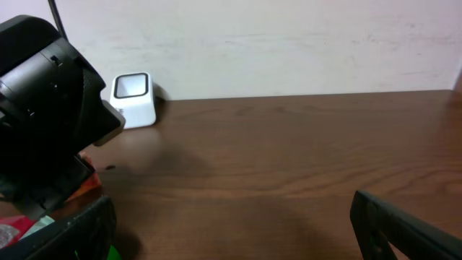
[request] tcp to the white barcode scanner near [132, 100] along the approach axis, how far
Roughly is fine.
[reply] around 38 cm
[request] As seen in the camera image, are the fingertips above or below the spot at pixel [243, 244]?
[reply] above
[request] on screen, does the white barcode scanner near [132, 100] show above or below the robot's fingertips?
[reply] above
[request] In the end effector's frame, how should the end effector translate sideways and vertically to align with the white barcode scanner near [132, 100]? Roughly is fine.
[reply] left: 20 cm / down: 7 cm
